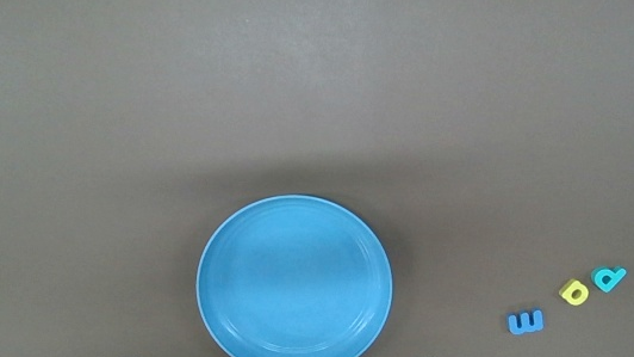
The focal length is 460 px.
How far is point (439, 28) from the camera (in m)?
0.440
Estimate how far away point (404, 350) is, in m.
0.504
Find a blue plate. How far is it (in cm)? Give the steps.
Location: (296, 278)
Endpoints: (197, 286), (391, 286)
Apparent size = 391 - 197 = 194 px
True size ~ 19.6 cm
Distance = focal length * true size / apparent size = 460 * 19.6 / 194 = 46.5 cm
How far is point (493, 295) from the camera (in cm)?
49.2
